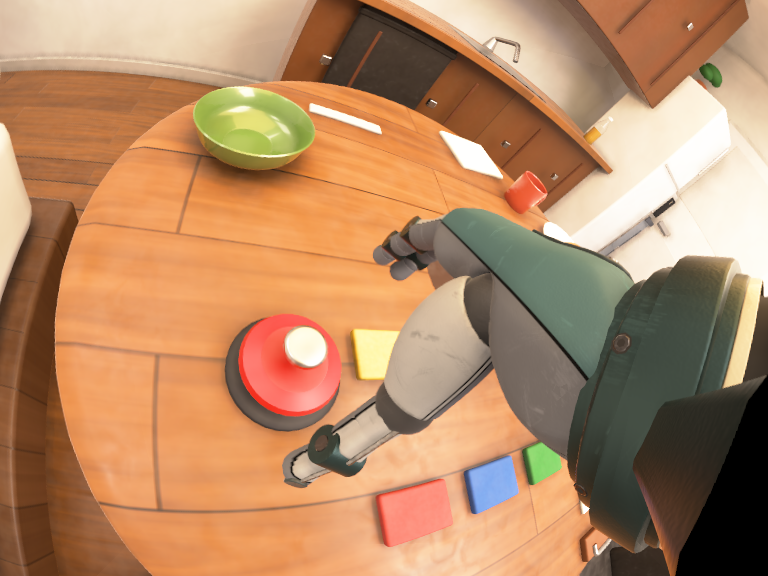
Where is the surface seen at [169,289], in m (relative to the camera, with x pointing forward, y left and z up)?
(0.277, 0.214, -0.002)

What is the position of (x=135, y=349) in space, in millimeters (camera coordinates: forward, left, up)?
(233, 226, -56)

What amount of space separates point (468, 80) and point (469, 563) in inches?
61.28

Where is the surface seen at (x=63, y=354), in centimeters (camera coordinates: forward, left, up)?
(19.1, 29.4, -6.1)

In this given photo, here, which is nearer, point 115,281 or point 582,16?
point 115,281

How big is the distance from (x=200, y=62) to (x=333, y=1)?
116.9cm

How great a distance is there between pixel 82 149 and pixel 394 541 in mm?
1780

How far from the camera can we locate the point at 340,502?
0.260 meters

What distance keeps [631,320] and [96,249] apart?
1.317 ft

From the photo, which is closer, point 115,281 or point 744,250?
point 115,281

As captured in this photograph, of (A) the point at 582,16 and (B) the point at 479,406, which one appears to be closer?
(B) the point at 479,406

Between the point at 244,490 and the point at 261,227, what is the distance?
11.37 inches

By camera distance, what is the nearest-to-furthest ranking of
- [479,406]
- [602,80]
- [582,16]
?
[479,406], [582,16], [602,80]

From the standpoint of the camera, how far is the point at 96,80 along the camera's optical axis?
111.2 centimetres

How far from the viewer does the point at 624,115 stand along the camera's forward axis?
153.6cm

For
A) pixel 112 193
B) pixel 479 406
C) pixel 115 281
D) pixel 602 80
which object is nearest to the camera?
pixel 115 281

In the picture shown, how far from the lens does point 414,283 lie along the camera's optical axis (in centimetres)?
45.6

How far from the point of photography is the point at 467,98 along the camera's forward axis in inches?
48.21

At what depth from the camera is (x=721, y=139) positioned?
43.55 inches

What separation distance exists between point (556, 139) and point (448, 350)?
193.4 cm

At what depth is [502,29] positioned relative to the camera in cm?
153.5

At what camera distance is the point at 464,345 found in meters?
0.083

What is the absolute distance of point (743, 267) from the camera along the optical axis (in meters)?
1.228
